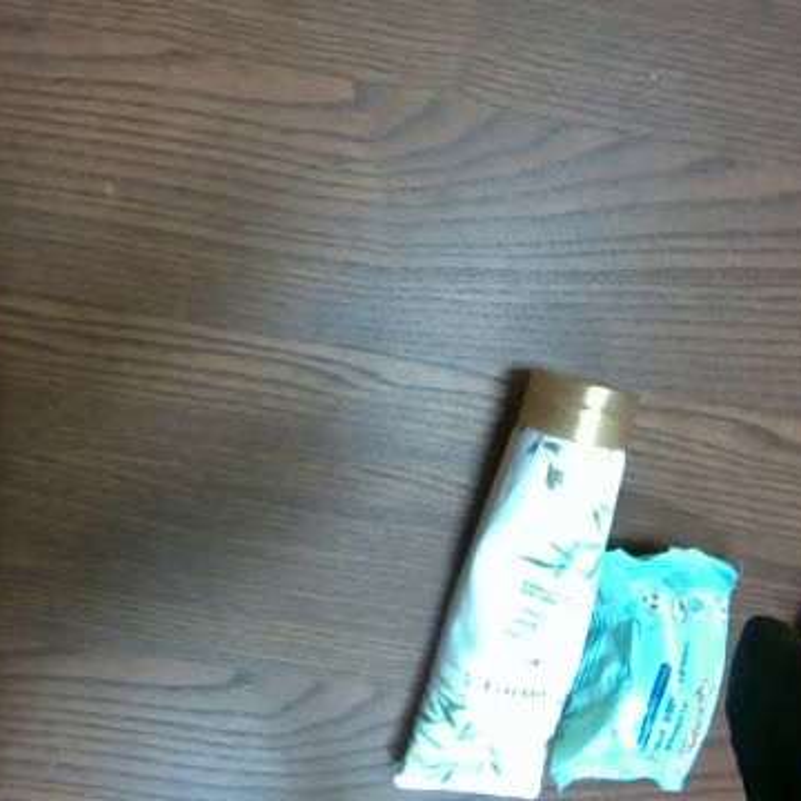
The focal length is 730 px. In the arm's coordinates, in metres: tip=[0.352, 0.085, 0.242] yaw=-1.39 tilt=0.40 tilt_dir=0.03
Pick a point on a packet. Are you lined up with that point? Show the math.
Packet: pixel (637, 715)
Where the gripper would land: (301, 444)
Gap right in the image ≈ 0.154 m
Gap up in the image ≈ -0.122 m
Image right, in the arm's axes = (cos(yaw), sin(yaw)) = (cos(-1.39), sin(-1.39)) = (0.180, -0.984)
Image up, in the arm's axes = (-sin(yaw), cos(yaw)) = (0.984, 0.180)
Move = gap right · image right + gap up · image up = 0.154 · (0.180, -0.984) + (-0.122) · (0.984, 0.180) = (-0.092, -0.173) m
New position = tip + move = (0.352, 0.085) + (-0.092, -0.173) = (0.260, -0.088) m
Distance to move = √((-0.092)² + (-0.173)²) = 0.196 m
Lined up (within 0.02 m)? 0.196 ≥ 0.02, so no
